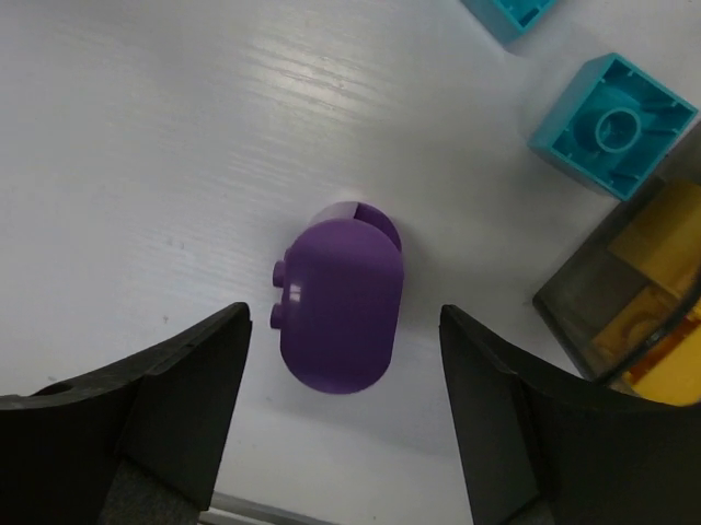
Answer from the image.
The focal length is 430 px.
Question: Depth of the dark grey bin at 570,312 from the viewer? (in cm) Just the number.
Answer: 16.7

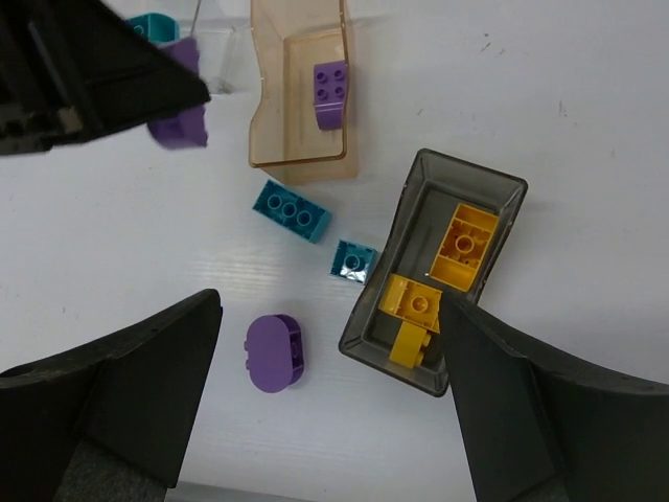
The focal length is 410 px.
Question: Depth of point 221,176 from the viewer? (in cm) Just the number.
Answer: 40.1

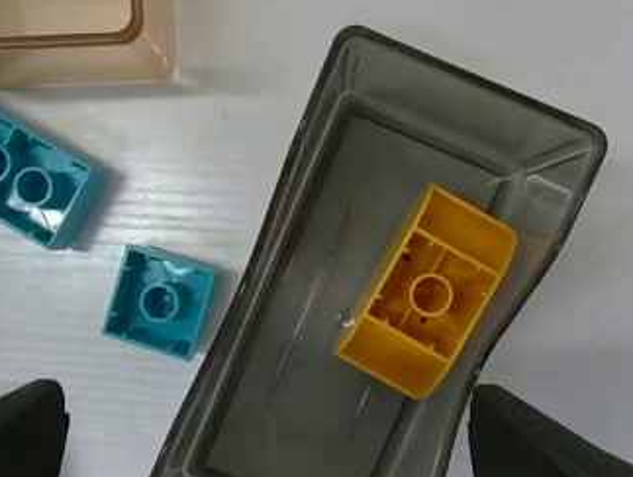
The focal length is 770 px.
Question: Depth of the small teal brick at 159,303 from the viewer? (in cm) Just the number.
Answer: 26.4

